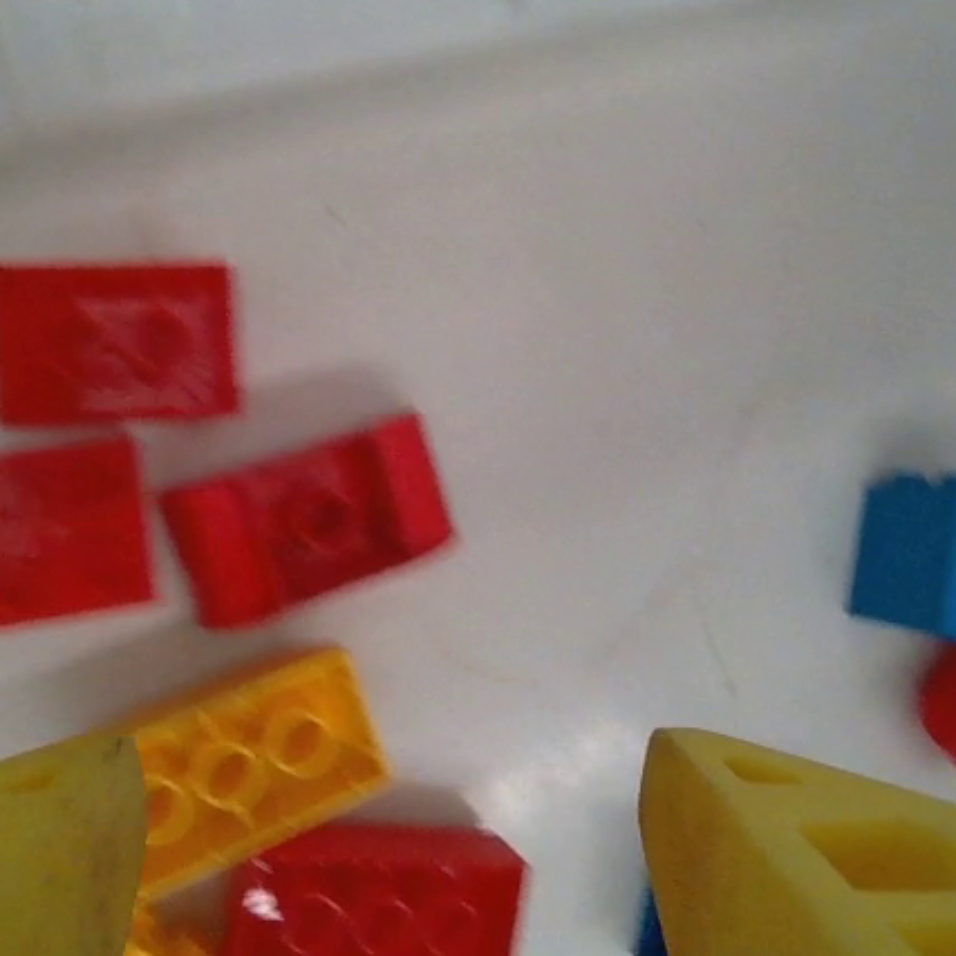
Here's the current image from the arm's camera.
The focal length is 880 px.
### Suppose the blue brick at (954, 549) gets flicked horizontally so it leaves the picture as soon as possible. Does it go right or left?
right

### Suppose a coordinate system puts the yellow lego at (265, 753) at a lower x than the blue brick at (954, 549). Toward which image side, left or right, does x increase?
right

